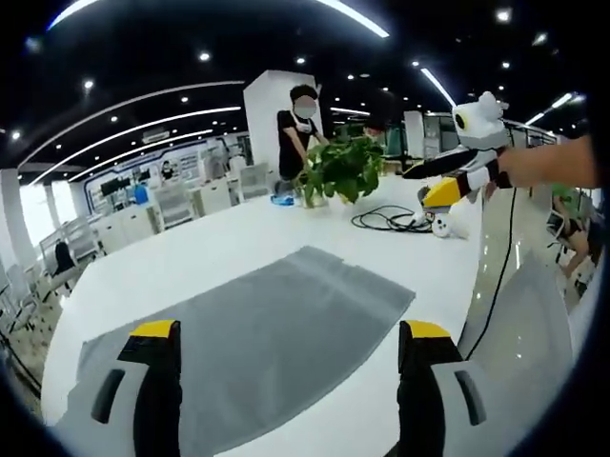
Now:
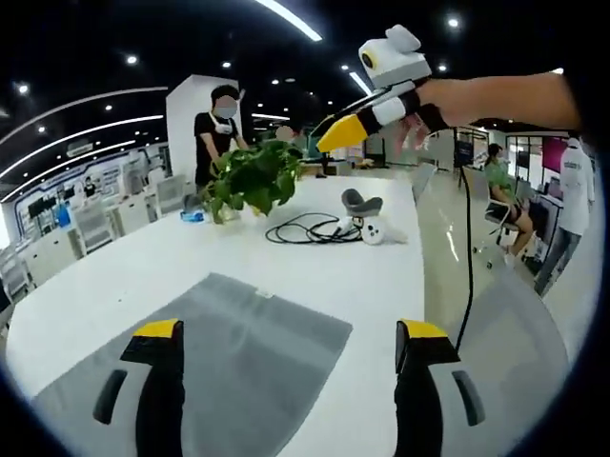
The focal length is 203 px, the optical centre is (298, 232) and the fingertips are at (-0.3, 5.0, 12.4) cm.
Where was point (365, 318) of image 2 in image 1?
[427, 289]
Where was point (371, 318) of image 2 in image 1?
[432, 290]
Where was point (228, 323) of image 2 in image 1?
[318, 282]
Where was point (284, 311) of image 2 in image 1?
[365, 277]
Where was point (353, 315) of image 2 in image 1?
[417, 286]
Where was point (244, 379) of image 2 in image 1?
[328, 323]
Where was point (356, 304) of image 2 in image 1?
[422, 278]
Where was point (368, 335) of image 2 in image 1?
[427, 302]
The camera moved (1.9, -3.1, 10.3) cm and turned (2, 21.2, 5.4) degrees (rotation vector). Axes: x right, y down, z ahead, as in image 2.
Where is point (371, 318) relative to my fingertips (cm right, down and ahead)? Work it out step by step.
Same point in image 1: (432, 290)
Lens distortion: noticeable, but triangulation still works here
Corrected for the turn = (432, 290) rotated by (-2, -21.2, -5.4) degrees = (347, 281)
Disparity in y = 281 - 318 = -37 px
Pixels from centre = 281 - 232 = 49 px
Depth = (focal length * move down - pixels from centre * move ahead) / disparity = (203 * (-3.1) - 49 * 10.3) / (-37) = (-629.3 - 504.7) / (-37) = -1134 / (-37) = 30.6 cm
Right of the camera: about 12.2 cm
Down from the camera: about 14.4 cm
Offset = (right, down, depth) - fingertips = (12.2, 14.4, 30.6) - (-0.3, 5.0, 12.4) = (12.5, 9.4, 18.2) cm
If I closed now, would that point be between the fingertips? no
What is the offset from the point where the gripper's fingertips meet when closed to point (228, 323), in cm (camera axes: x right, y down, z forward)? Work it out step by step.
Same point in image 1: (318, 282)
Lens distortion: too large to triangulate
Estimated depth: about 31.0 cm
Right of the camera: about -12.2 cm
Down from the camera: about 15.6 cm
Offset = (right, down, depth) - fingertips = (-12.2, 15.6, 31.0) - (-0.3, 5.0, 12.4) = (-11.9, 10.6, 18.6) cm
If I closed now, would that point be between the fingertips? no
